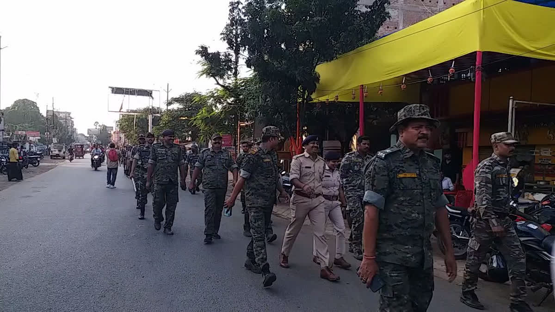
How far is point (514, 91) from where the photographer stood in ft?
34.0

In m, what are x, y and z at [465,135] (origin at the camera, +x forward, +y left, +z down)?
(12.20, -5.31, -0.59)

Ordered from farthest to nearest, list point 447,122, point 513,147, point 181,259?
point 447,122 → point 181,259 → point 513,147

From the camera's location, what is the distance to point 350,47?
10359 millimetres

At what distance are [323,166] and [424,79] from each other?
6.64 metres

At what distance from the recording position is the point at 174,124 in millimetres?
30531

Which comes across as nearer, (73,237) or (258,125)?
(73,237)

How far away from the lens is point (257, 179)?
5367 millimetres

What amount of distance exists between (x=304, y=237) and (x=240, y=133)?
11.4m

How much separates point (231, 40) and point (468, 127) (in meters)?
7.16

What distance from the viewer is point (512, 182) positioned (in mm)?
4895

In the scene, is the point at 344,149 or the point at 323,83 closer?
the point at 323,83

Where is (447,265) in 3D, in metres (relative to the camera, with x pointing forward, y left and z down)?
(3.07, -1.21, 0.78)

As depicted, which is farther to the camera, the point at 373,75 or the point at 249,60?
the point at 249,60

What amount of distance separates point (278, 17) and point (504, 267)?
727 cm

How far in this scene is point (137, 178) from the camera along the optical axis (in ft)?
33.8

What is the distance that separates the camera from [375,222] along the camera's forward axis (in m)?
2.83

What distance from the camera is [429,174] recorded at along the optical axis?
2951 mm

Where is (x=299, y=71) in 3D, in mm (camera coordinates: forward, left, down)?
(10422, -540, -2036)

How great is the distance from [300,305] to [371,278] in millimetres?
1819

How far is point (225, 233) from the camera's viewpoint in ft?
26.5

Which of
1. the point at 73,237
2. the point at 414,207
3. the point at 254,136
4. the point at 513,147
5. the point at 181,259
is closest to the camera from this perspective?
the point at 414,207

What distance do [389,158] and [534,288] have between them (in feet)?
10.5
